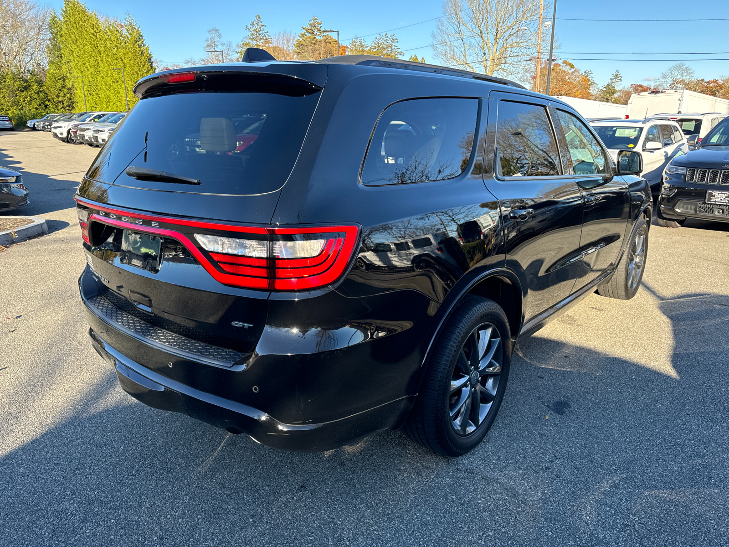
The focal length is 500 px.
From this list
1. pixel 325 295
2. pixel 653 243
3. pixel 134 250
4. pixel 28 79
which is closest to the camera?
pixel 325 295

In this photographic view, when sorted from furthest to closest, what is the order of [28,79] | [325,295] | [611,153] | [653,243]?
[28,79], [611,153], [653,243], [325,295]

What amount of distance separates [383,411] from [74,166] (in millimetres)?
18709

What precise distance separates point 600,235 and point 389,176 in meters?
2.42

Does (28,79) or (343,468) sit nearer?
(343,468)

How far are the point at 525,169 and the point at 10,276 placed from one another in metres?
5.46

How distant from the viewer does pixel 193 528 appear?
2117mm

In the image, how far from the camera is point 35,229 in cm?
733

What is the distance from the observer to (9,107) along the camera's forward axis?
179ft

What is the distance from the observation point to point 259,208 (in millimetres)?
1757

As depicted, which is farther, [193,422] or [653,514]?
[193,422]

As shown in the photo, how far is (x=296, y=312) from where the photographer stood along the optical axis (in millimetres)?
1765

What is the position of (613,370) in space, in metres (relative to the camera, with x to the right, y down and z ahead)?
(1.77, 0.69, 3.54)

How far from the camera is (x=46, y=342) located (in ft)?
12.7

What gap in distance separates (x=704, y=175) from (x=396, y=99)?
7.26 m

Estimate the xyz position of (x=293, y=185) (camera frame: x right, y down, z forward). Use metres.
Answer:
(-0.25, -0.31, 1.78)

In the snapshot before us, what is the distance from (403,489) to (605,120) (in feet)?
41.8

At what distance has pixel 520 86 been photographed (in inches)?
127

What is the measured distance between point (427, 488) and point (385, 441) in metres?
0.41

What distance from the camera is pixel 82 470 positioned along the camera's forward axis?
2459mm

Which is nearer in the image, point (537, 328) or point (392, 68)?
point (392, 68)

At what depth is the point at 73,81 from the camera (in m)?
55.5

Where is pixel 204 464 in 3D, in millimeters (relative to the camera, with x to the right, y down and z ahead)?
(-807, 963, 2518)
